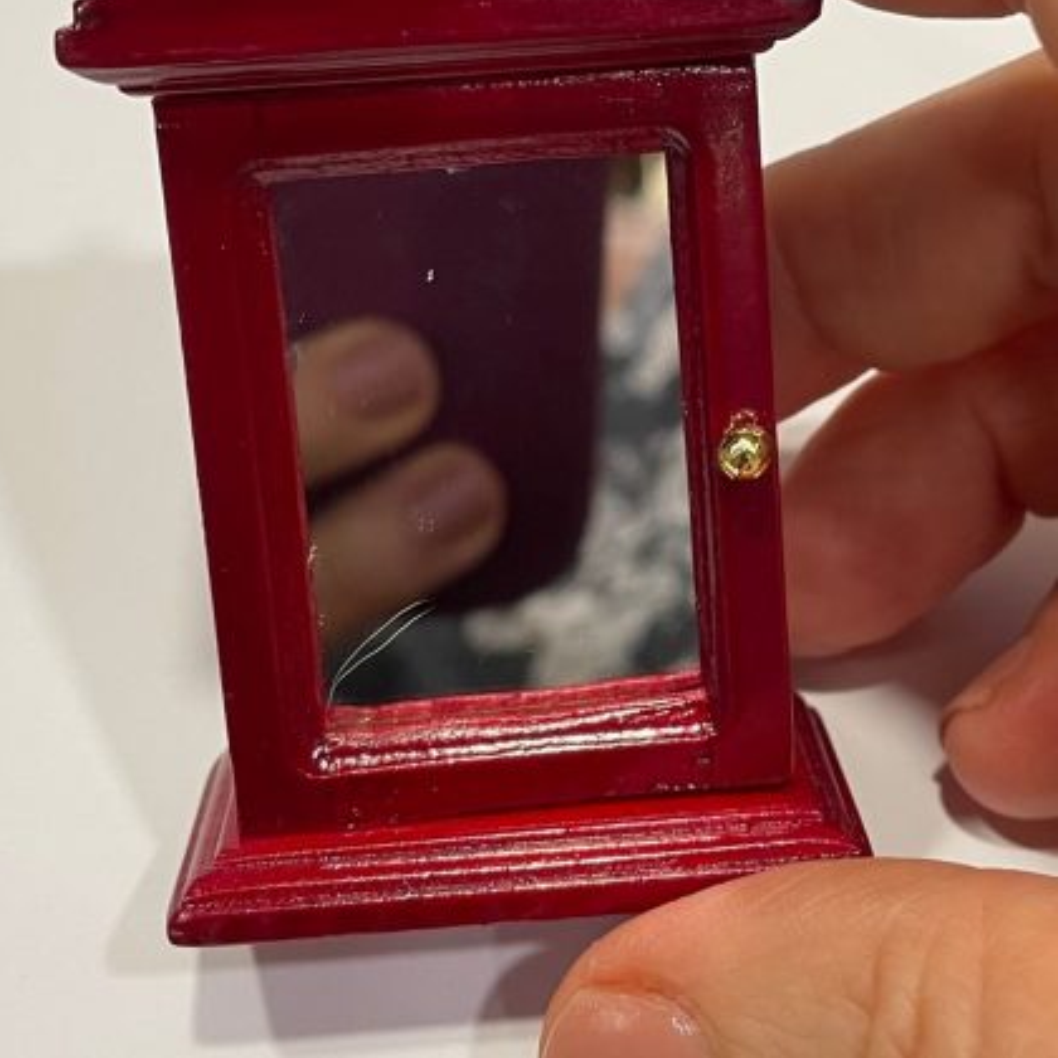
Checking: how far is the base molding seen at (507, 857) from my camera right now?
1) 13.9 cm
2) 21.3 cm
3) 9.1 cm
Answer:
2)
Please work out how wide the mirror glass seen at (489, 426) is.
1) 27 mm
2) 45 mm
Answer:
1)
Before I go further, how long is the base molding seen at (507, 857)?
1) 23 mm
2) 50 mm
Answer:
2)
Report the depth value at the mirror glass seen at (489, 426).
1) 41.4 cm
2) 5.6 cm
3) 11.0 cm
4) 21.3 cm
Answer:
4)
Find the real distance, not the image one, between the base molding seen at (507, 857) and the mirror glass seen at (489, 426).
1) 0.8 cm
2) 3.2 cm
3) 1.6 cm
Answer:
2)
